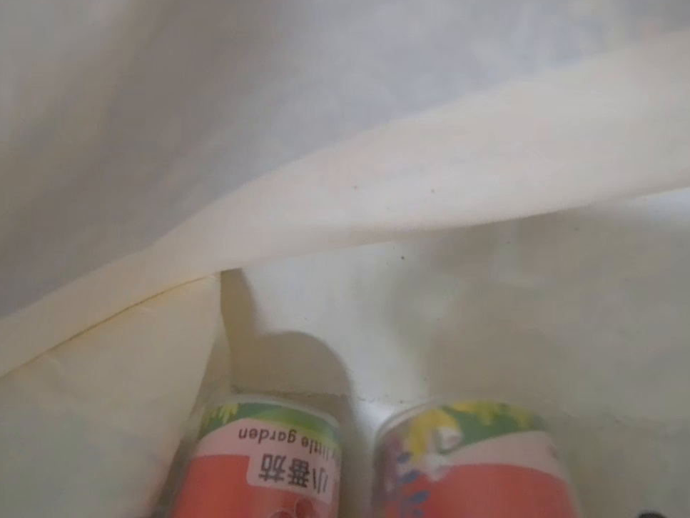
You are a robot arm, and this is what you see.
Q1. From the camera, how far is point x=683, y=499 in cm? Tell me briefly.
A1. The photo places point x=683, y=499 at a depth of 12.0 cm.

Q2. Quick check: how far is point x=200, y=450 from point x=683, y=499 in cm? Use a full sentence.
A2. The real-world distance between point x=200, y=450 and point x=683, y=499 is approximately 14.7 cm.

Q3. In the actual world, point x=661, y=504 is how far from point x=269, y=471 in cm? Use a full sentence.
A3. A string stretched from point x=661, y=504 to point x=269, y=471 would measure 11.4 cm.

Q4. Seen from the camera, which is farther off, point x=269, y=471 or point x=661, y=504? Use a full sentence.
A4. Measured from the camera, the farther of point x=269, y=471 and point x=661, y=504 is point x=269, y=471.

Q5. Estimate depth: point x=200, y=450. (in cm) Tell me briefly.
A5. The camera is separated from point x=200, y=450 by 16.7 cm.

